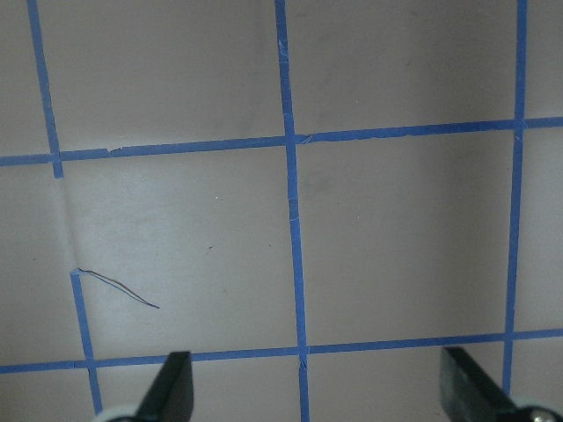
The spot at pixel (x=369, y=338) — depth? ~47.0 cm
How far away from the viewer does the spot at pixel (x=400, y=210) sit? ~44.0 cm
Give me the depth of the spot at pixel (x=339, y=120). ~42.1 cm
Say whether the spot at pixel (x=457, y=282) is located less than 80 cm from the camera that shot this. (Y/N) Y
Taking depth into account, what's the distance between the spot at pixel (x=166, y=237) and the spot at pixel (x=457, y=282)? ~32.8 cm
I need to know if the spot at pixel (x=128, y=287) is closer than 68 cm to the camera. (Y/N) Y
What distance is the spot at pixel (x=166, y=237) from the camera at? ~44.4 cm
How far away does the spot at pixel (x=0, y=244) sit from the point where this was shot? ~44.3 cm
